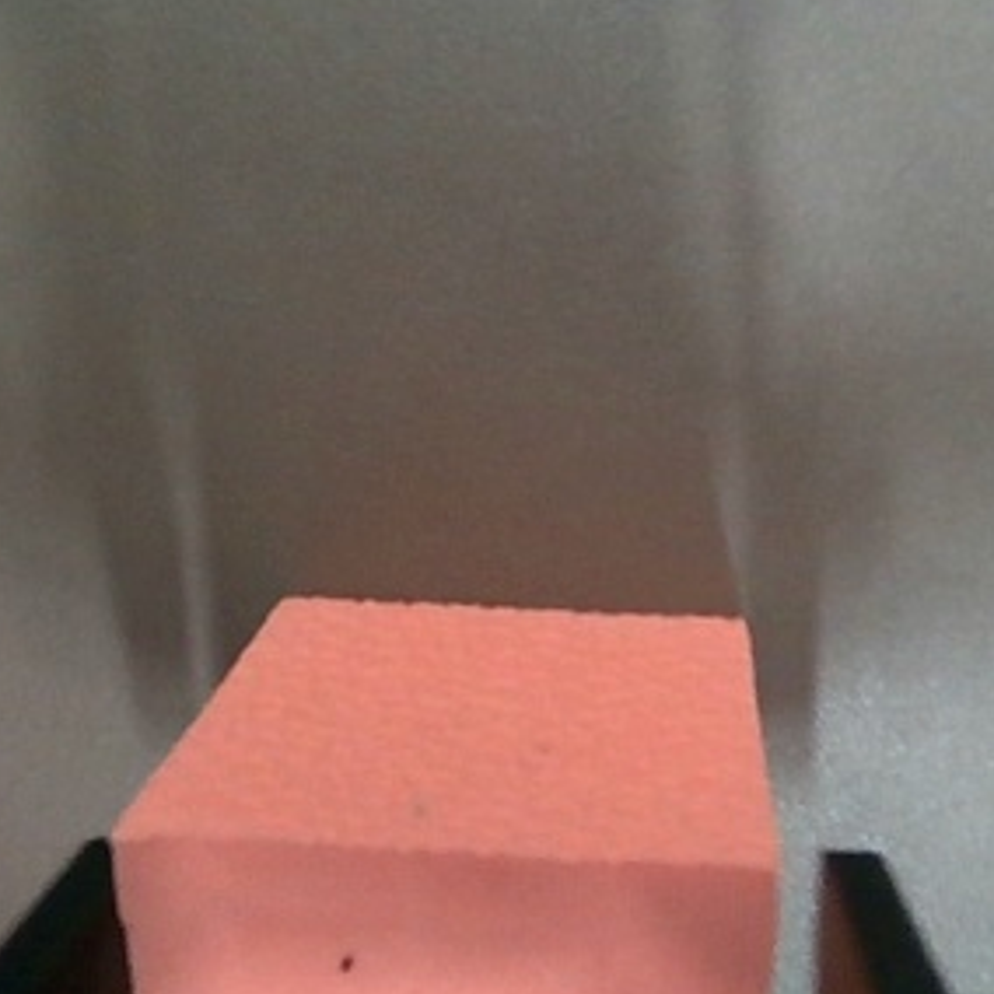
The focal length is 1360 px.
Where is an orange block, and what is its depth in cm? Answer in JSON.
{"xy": [446, 869], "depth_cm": 11.6}
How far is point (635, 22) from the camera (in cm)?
15.7
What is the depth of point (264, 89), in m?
0.161
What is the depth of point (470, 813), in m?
0.122
